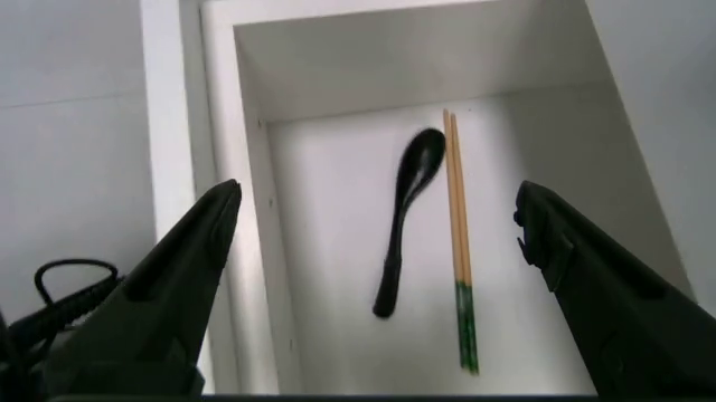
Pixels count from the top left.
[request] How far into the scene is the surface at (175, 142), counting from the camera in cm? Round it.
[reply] I'd say 17 centimetres.
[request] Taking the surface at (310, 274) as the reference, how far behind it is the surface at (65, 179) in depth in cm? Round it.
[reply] by 23 centimetres
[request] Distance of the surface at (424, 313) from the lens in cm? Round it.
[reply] Somewhere near 29 centimetres.
